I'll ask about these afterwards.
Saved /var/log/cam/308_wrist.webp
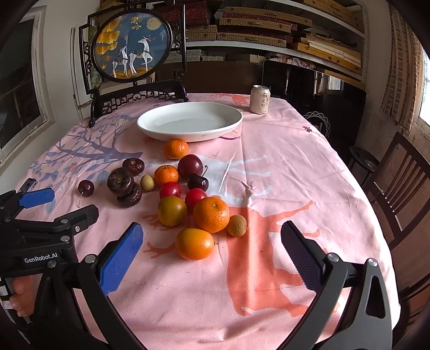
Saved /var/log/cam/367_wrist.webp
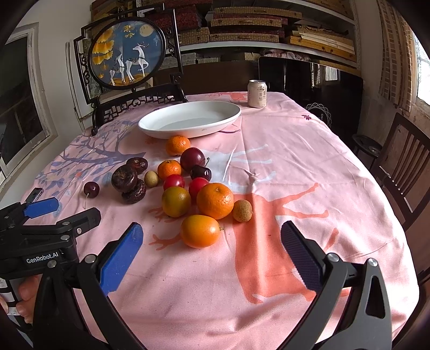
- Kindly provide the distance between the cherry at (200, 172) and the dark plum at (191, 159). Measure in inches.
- ~1.2 in
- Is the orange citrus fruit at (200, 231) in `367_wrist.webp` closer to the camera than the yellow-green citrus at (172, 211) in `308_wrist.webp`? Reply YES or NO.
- YES
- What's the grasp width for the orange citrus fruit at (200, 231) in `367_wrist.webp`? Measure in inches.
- ~1.5 in
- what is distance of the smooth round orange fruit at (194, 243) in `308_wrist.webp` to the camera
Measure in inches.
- ~5.9 in
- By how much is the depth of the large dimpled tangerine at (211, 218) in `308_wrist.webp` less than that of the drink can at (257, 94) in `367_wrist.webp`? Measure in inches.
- 11.9 in
